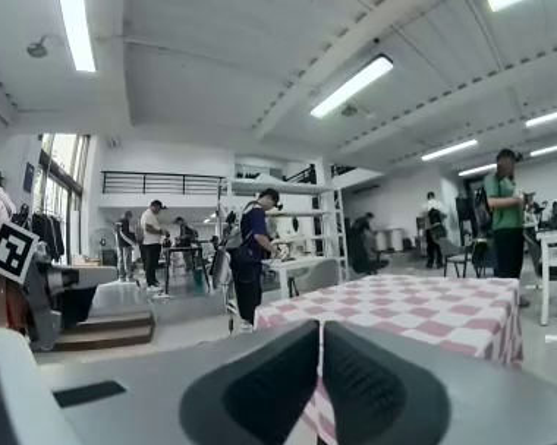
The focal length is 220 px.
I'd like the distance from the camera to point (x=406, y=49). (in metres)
1.716 metres
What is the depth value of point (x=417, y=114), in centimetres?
290.1 centimetres
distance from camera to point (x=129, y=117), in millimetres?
2760 millimetres
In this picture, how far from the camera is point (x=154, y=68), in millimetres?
2082 millimetres
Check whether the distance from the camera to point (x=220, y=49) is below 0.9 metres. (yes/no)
No
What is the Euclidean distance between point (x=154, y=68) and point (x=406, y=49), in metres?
2.810 metres
